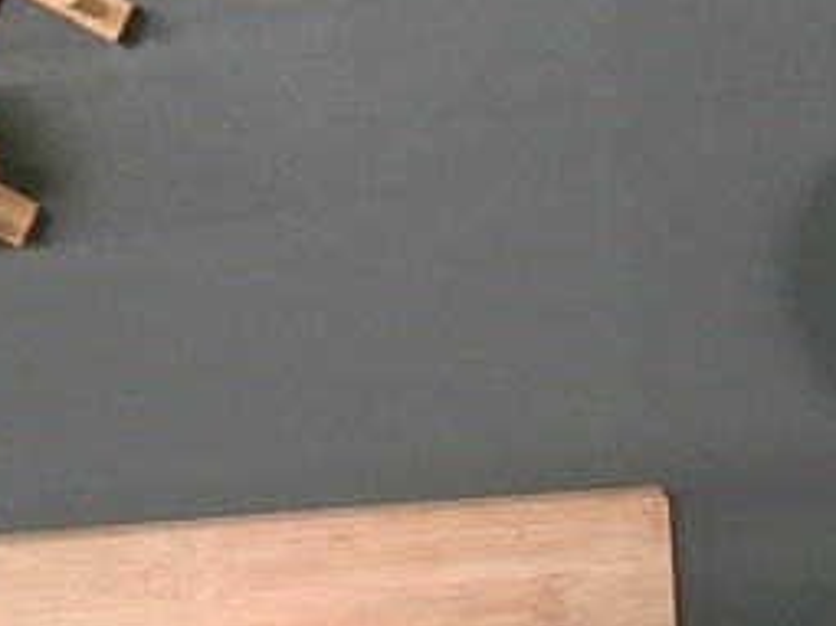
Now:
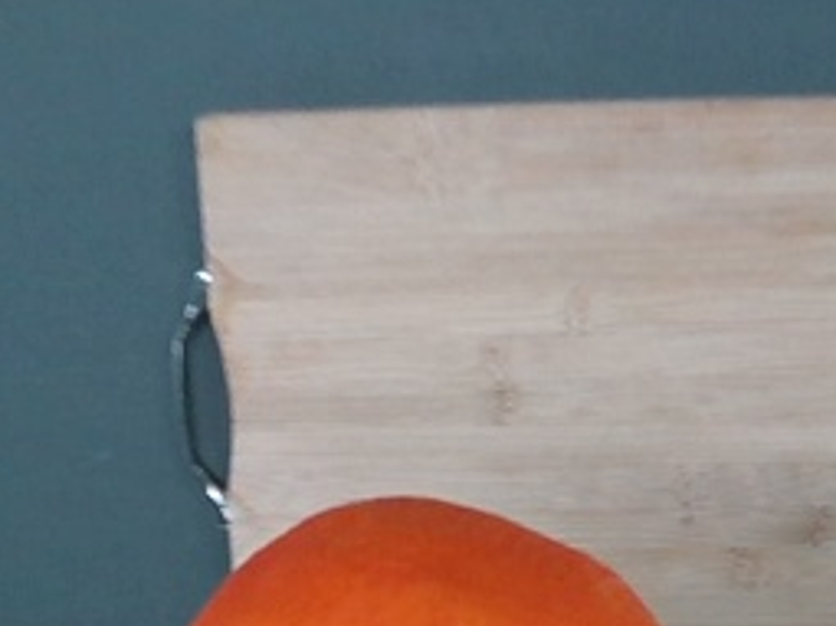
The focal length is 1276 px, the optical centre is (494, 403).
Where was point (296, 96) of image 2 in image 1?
[50, 520]
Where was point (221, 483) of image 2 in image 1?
out of view
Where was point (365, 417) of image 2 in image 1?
out of view
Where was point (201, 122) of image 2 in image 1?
out of view
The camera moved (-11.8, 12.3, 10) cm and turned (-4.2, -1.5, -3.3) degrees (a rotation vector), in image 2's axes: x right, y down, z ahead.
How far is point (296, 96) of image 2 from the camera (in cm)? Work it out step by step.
In image 1: (50, 520)
Lens distortion: small
Corrected for the turn = (50, 520) rotated by (4.2, 1.5, 3.3) degrees = (85, 401)
Parallax in y = 401 - 96 = 305 px
Pixels from centre = 401 - 403 = -2 px
Depth = (focal length · move down - pixels from centre · move ahead) / parallax = (1276 · 12.3 - (-2) · 10) / 305 = (15694.8 - (-20)) / 305 = 15714.8 / 305 = 51.5 cm
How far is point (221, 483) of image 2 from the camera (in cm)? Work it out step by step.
In image 1: out of view, so can't triangulate
Depth by eye ≈ 55.5 cm
